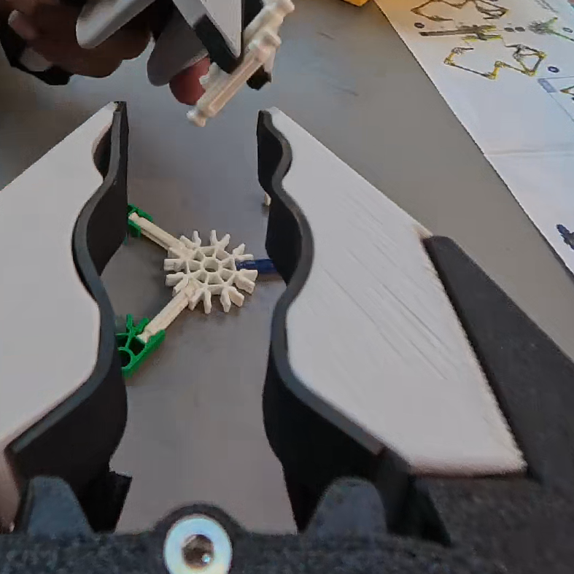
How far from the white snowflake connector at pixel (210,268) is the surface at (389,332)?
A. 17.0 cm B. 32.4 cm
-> A
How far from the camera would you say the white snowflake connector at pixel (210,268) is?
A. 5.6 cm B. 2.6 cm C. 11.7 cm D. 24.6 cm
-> D
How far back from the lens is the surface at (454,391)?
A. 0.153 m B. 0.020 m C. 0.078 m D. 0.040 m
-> C
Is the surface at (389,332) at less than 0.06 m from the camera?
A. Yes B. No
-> B
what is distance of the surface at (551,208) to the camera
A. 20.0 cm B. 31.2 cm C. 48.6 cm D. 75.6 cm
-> B
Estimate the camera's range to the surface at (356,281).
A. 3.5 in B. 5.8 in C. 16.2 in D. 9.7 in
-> A
